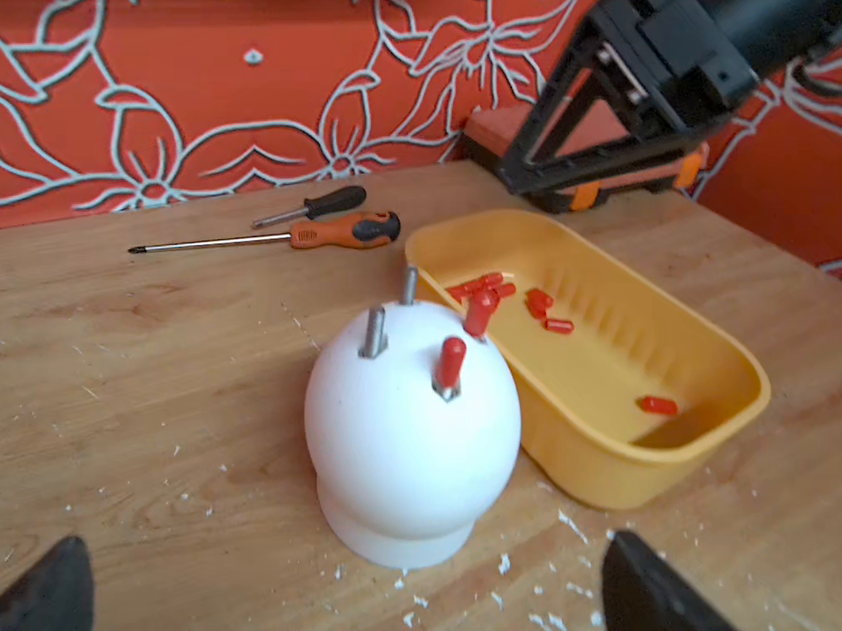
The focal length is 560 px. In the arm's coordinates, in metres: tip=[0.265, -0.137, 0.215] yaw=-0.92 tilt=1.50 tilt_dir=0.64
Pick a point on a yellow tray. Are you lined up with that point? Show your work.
Yellow tray: at (612, 453)
Going straight down, the gripper lands: below the image
Offset right in the image ≈ 0.161 m
Offset up in the image ≈ 0.152 m
Image right, in the arm's axes = (cos(yaw), sin(yaw)) = (cos(-0.92), sin(-0.92)) = (0.606, -0.796)
Image up, in the arm's axes = (-sin(yaw), cos(yaw)) = (0.796, 0.606)
Move = offset right × image right + offset up × image up = 0.161 × (0.606, -0.796) + 0.152 × (0.796, 0.606) = (0.219, -0.036) m
Target = tip + move = (0.265, -0.137) + (0.219, -0.036) = (0.484, -0.173) m
Distance to move = √(0.219² + (-0.036)²) = 0.222 m
Lined up (within 0.02 m)? 0.222 ≥ 0.02, so no
